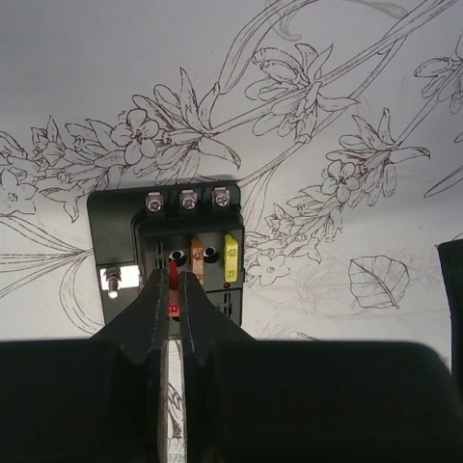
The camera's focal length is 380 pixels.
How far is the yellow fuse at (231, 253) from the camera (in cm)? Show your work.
Real span ≈ 2.2 cm
Opposite edges: (231, 235), (231, 282)
Span in pixels = 282 - 235 = 47 px
Depth = focal length · real span / span in pixels = 380 · 2.2 / 47 = 17.8 cm
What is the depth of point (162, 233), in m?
0.163
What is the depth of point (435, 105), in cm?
17.6
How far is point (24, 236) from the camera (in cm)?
17.6
